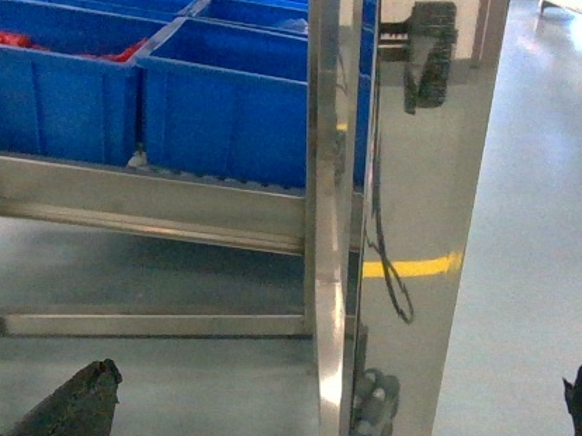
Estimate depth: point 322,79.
Looking through the camera, point 322,79 is about 0.706 meters away.
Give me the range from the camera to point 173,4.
The z-distance from the camera to point 173,4 is 1.466 meters.
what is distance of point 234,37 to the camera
The scene depth at point 234,37 is 1.129 meters.
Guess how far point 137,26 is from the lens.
Point 137,26 has a depth from the camera of 1.102 meters.
